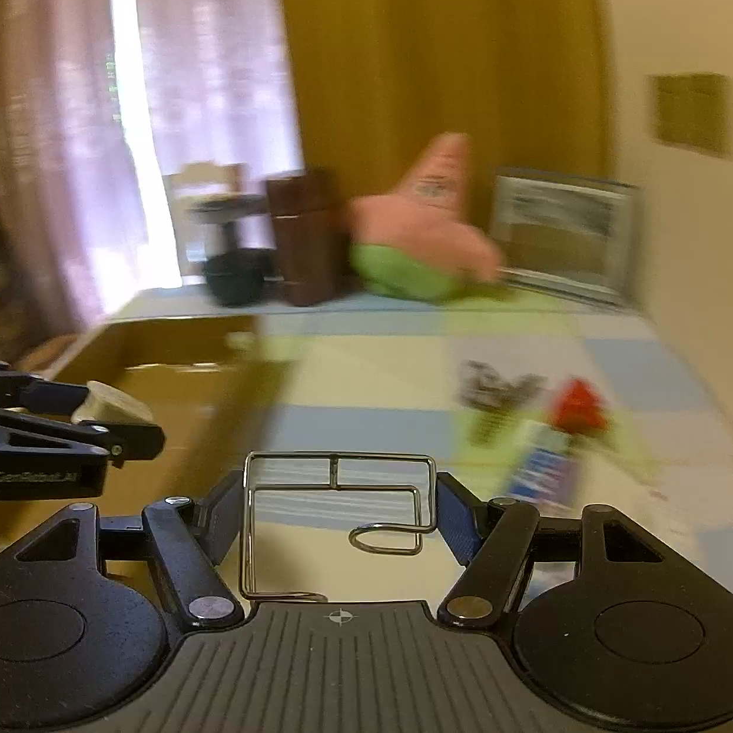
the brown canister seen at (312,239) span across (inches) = 4.3
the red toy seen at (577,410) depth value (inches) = 12.7
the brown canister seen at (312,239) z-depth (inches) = 23.7
